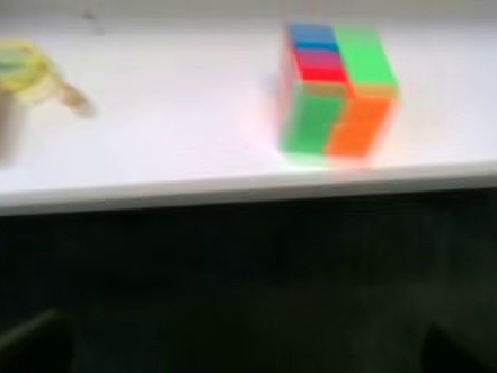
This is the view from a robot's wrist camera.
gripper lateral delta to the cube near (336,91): Right by 42 millimetres
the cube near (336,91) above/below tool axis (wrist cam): Up by 37 millimetres
